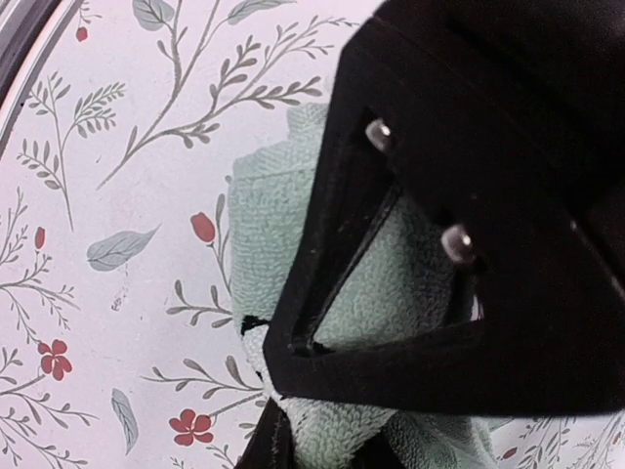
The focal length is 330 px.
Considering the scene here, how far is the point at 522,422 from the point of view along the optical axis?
128mm

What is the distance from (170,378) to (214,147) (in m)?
0.085

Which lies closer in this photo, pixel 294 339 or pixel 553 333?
pixel 553 333

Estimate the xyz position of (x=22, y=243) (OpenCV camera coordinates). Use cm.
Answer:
(-11.7, 0.5, 9.8)

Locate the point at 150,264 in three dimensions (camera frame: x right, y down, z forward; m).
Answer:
(-0.057, 0.011, 0.106)

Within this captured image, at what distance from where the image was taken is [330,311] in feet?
0.231

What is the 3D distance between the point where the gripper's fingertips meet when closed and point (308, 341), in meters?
0.037

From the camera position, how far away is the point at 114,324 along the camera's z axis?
0.104 metres

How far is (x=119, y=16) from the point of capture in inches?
4.08

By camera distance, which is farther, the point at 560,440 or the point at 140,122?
the point at 560,440

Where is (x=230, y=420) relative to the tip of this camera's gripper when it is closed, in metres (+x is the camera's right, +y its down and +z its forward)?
(-0.033, 0.019, 0.016)

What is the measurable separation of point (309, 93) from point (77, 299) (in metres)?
0.116

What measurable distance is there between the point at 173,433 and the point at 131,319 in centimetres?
4.8

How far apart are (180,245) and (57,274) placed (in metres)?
0.054

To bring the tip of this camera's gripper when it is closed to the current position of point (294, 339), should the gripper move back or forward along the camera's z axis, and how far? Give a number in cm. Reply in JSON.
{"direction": "back", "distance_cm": 2.4}

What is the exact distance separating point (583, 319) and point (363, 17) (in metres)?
0.136

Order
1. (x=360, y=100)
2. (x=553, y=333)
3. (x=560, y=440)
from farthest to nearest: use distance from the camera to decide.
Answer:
1. (x=560, y=440)
2. (x=360, y=100)
3. (x=553, y=333)

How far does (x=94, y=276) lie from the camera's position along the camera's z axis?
0.338 feet

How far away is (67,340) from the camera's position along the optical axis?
0.101 metres

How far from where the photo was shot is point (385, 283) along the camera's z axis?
6.9 cm

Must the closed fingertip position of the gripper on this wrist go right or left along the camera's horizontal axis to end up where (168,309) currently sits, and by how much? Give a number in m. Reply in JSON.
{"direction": "left", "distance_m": 0.052}

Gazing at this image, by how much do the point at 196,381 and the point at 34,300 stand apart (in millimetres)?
75

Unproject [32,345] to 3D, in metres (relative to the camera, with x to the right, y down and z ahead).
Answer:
(-0.116, 0.047, 0.098)

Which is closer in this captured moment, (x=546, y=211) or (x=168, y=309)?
(x=546, y=211)

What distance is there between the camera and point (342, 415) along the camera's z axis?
0.064 meters

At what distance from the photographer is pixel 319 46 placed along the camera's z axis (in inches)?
4.53

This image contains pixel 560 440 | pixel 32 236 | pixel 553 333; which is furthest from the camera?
pixel 560 440
